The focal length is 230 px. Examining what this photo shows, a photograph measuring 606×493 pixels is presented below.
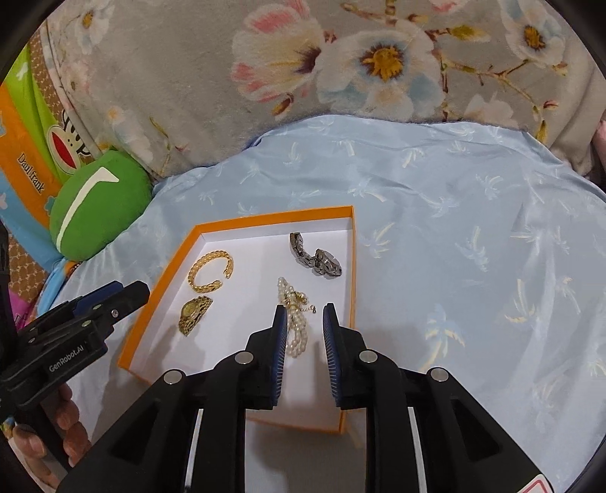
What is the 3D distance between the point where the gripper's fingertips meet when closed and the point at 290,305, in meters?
0.065

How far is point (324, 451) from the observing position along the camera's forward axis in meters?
0.111

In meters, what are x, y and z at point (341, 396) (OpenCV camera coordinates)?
(0.011, 0.044, 0.062)

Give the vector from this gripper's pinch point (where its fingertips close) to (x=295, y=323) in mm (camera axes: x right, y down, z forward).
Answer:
(-8, 18, 52)

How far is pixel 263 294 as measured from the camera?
220 mm

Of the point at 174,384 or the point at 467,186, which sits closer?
the point at 174,384

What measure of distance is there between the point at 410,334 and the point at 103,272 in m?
0.518

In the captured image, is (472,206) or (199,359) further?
(472,206)

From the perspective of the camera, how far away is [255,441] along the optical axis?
0.403 ft

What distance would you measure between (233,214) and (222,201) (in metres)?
0.046

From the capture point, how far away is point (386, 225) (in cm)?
24.3

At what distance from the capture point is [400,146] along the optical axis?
296 mm

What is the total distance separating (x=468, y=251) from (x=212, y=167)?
1.684ft

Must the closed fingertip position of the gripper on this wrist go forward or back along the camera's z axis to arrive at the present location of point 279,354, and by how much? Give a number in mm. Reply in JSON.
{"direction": "back", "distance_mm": 49}

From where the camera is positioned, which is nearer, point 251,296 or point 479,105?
point 251,296

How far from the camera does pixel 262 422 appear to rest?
0.436 ft

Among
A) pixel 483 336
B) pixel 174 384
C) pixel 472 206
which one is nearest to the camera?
pixel 174 384

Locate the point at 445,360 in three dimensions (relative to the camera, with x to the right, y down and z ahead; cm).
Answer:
(10.1, 7.6, 13.3)

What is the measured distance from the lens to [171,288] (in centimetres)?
23.9

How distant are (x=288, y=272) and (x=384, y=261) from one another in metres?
0.094

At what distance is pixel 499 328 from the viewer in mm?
130

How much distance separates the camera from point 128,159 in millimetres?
471

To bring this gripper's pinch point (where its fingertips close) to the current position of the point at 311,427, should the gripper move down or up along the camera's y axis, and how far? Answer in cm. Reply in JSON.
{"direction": "down", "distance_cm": 7.8}

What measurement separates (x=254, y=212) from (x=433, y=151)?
0.275 metres

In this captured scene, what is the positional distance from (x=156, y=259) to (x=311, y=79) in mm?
385

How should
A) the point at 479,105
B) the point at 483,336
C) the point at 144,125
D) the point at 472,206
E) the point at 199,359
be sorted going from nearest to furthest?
the point at 483,336 → the point at 199,359 → the point at 472,206 → the point at 479,105 → the point at 144,125

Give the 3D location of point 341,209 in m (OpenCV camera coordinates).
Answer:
(0.039, -0.048, 0.239)
